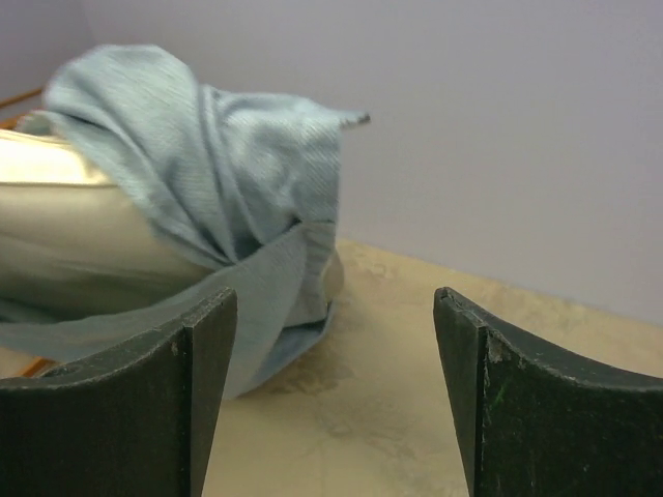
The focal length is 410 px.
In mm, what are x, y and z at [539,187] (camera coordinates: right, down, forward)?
(279, -92, 561)

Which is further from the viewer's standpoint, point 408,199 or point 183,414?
point 408,199

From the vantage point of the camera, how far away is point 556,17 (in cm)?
43.9

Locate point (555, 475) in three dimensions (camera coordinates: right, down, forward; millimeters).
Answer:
(39, 39, 71)

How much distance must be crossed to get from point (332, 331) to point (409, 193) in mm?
254

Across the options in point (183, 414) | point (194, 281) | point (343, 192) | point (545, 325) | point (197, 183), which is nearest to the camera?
point (183, 414)

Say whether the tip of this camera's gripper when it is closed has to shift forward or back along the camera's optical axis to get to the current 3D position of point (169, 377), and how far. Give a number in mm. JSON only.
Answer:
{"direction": "back", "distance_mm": 59}

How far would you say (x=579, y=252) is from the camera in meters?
0.592

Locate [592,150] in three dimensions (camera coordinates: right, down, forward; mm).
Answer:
(318, -130, 504)

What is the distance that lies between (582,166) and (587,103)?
8.2 centimetres

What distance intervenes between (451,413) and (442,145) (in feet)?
1.203

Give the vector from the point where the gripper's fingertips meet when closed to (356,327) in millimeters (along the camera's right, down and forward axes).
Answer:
(29, 96, 470)

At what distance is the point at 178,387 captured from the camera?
0.096m

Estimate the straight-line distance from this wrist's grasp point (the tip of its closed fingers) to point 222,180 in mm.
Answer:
94

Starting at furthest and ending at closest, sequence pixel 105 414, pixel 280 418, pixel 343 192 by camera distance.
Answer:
pixel 343 192, pixel 280 418, pixel 105 414

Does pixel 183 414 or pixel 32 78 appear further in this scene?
pixel 32 78

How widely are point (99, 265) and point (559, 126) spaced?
52.2 centimetres

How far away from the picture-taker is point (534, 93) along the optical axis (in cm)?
49.4

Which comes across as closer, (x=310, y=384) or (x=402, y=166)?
(x=310, y=384)

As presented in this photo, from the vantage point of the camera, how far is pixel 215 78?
0.685 metres

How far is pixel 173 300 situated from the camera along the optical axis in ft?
0.792

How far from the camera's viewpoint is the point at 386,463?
0.471m

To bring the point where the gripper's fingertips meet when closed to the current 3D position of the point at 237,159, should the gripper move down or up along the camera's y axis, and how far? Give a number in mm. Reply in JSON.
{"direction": "up", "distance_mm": 63}

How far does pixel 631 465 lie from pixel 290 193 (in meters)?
0.178

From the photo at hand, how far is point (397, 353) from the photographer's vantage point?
584 millimetres

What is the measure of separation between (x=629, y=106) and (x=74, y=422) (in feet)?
1.899

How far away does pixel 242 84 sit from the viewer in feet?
2.198
